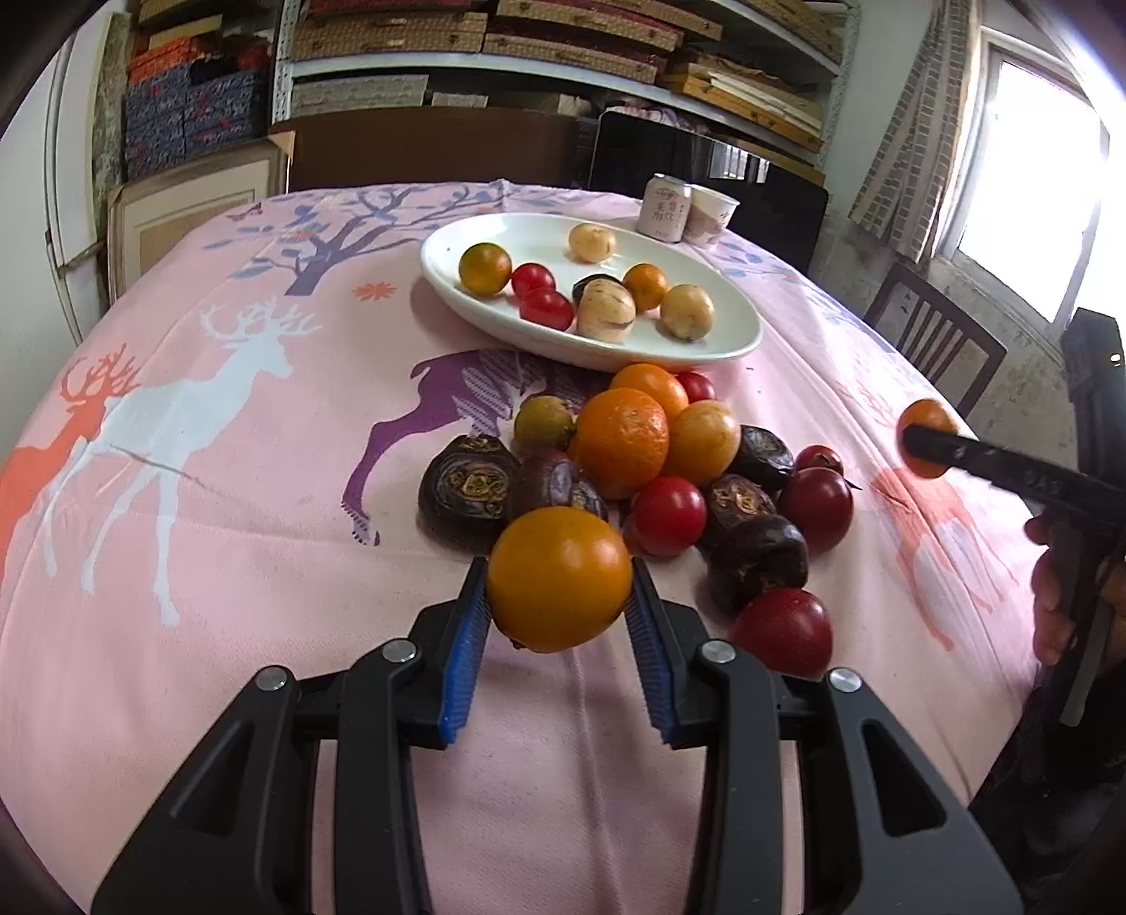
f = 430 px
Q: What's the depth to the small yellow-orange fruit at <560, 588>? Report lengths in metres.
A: 0.096 metres
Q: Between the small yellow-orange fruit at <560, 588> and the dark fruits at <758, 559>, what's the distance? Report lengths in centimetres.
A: 7.9 centimetres
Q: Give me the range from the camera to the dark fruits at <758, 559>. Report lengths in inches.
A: 5.3 inches
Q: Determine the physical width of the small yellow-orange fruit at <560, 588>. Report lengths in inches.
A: 1.4 inches
